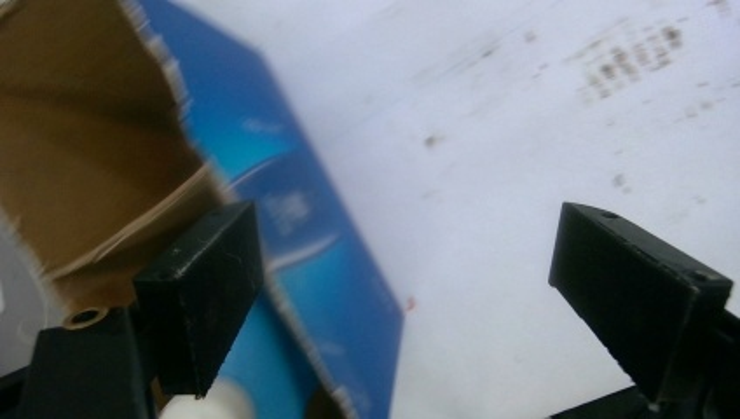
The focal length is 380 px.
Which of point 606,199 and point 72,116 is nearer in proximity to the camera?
point 72,116

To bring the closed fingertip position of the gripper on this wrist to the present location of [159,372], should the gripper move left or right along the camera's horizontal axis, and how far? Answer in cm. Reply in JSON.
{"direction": "left", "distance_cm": 4.9}

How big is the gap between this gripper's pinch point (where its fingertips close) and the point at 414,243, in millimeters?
202

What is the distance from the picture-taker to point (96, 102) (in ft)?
0.725

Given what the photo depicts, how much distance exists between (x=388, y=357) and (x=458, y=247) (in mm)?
107

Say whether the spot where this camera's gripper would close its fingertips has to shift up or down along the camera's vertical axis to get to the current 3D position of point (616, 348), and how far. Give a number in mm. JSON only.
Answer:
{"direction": "down", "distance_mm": 22}

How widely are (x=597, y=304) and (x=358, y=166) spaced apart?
23.6 cm

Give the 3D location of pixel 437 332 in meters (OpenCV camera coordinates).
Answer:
(0.057, 0.105, 0.324)

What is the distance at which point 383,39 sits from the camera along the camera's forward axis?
0.942ft

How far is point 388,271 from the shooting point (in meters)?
0.319

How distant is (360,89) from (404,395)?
0.267 meters

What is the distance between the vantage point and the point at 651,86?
10.59 inches

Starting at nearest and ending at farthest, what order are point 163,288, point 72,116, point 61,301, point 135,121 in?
point 163,288
point 61,301
point 72,116
point 135,121

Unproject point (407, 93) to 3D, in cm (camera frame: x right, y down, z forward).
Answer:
(2.9, -9.0, 29.2)

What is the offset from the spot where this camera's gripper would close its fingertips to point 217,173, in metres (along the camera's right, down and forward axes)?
(-0.072, -0.022, 0.041)

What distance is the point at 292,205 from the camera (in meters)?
0.216

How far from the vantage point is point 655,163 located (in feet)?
0.912

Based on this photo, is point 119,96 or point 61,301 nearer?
point 61,301

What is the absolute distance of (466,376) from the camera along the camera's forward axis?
328 millimetres

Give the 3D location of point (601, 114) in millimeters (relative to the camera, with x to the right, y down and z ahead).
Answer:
(170, -70, 276)

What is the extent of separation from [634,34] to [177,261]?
12.74 inches

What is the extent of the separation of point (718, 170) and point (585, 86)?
0.114 meters

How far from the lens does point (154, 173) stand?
265mm

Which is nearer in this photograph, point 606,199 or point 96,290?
point 96,290

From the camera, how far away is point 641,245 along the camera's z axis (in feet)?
0.248

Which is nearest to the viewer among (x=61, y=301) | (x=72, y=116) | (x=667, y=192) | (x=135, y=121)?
(x=61, y=301)

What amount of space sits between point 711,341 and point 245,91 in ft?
0.762
